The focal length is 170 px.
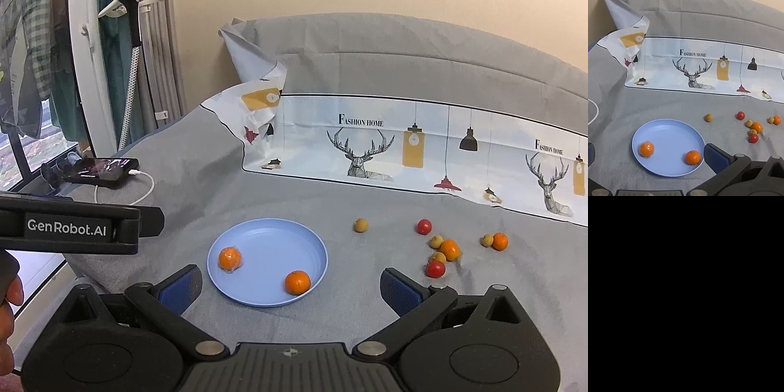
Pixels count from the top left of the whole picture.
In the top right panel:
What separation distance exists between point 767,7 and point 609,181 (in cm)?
100.3

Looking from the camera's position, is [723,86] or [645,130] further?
[723,86]

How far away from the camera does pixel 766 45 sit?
782 mm

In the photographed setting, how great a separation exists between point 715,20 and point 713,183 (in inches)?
30.68

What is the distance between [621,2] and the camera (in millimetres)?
631

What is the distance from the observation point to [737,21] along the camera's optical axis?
0.732 meters

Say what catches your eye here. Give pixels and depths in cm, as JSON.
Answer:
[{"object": "blue plate", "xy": [669, 134], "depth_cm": 48.0}, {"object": "printed cloth", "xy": [722, 71], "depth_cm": 81.5}]

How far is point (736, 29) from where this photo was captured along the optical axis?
74.6 cm

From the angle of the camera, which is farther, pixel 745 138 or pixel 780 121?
pixel 780 121

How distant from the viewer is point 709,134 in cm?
52.2

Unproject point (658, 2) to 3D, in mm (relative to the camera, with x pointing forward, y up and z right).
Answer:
(670, 439, -104)

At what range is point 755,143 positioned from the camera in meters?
0.511

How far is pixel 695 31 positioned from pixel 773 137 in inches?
21.87

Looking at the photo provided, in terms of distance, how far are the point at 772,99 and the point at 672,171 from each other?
2.086 feet

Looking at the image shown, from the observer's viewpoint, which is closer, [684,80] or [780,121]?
[780,121]

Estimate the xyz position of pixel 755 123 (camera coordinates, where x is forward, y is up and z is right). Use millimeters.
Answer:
(559, -88, 254)

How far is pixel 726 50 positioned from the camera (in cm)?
78.0

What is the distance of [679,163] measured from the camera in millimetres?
404
